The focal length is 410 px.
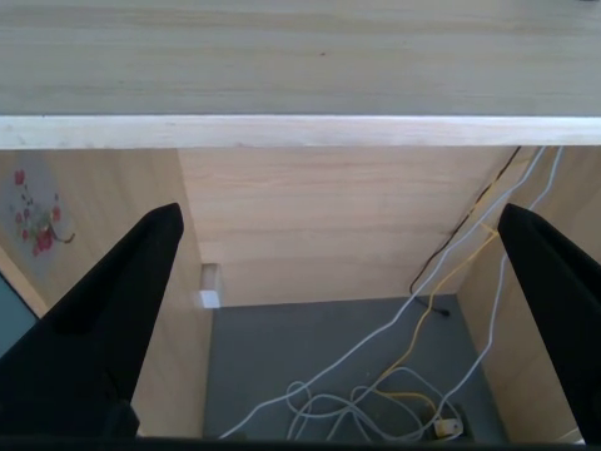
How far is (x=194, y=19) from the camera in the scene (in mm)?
265

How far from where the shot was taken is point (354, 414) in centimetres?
104.1

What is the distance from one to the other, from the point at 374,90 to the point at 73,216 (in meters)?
0.31

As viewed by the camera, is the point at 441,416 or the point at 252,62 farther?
the point at 441,416

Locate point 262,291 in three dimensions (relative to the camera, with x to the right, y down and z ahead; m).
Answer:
(-0.104, 0.183, 1.163)

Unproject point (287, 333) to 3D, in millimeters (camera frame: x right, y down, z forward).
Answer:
(-35, 304, 1170)

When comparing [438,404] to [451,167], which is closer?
[451,167]

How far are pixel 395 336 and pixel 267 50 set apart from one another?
106.0cm

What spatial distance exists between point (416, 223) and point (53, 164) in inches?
32.34

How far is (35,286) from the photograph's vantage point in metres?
0.32

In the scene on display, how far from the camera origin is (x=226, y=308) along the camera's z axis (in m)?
1.21

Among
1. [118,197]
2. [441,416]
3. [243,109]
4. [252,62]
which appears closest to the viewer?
[243,109]

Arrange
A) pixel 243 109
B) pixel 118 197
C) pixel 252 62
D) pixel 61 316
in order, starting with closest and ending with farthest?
pixel 61 316
pixel 243 109
pixel 252 62
pixel 118 197

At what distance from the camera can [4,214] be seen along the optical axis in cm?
28.9

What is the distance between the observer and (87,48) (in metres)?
0.23

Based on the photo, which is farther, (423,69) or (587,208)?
(587,208)

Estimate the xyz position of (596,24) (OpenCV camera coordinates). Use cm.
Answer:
(22.4, -15.2, 31.1)

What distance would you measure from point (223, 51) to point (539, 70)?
0.17 m

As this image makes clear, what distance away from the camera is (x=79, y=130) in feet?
0.59

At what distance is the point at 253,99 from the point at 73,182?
0.27 metres

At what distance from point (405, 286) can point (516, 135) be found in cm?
105.7

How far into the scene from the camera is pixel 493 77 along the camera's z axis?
221mm

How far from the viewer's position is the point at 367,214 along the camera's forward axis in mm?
979
